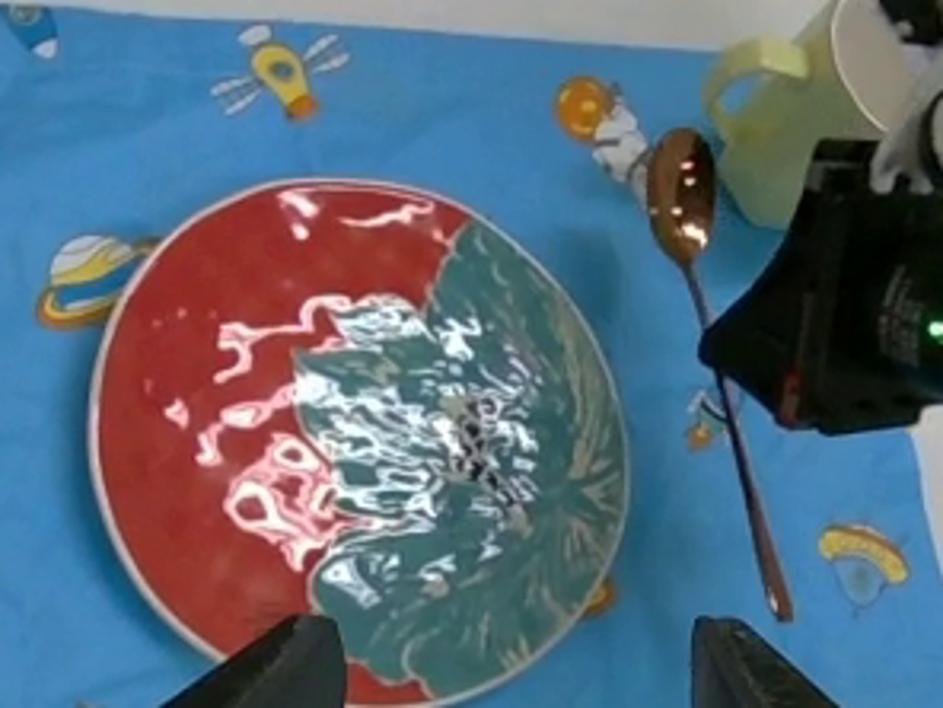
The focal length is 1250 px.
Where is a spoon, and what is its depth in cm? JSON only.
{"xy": [680, 167], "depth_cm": 57.1}
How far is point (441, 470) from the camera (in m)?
0.507
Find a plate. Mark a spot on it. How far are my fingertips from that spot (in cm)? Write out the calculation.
Where the fingertips would meet: at (508, 639), depth ≈ 14.9 cm
Plate: at (352, 413), depth ≈ 49.6 cm
Forward = object depth - fingertip depth = 49.6 - 14.9 = 34.7 cm
Right of the fingertips ≈ -7.6 cm
Down from the fingertips ≈ -5.2 cm
Distance = sqrt(forward^2 + right^2 + down^2) = sqrt(34.7^2 + (-7.6)^2 + (-5.2)^2) = 35.9 cm
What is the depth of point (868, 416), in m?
0.438
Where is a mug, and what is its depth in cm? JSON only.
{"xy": [842, 78], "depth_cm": 51.4}
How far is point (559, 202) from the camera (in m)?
0.573
